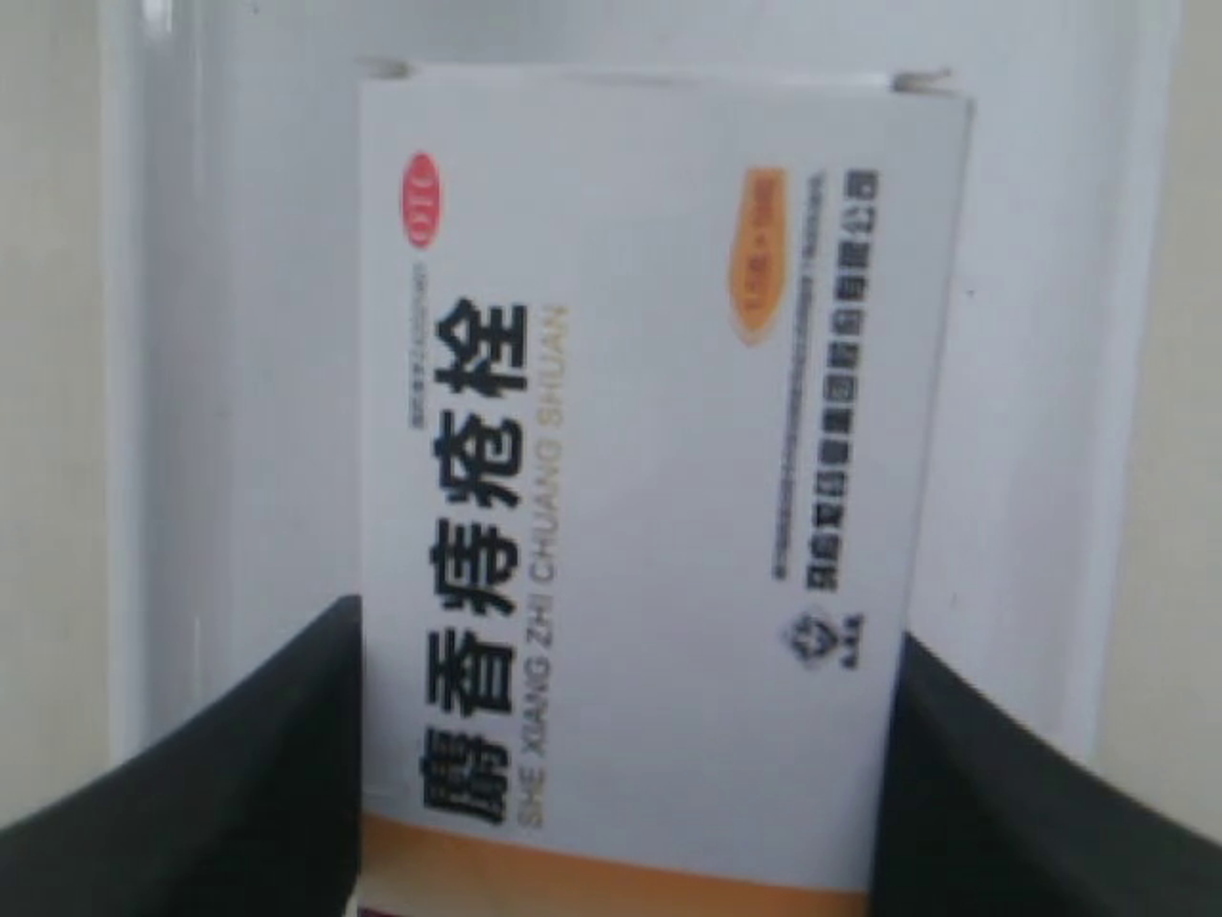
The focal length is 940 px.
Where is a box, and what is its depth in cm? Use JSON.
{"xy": [655, 291], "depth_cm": 9.1}
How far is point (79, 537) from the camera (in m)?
0.190
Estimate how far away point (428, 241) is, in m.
0.093
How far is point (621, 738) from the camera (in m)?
0.099
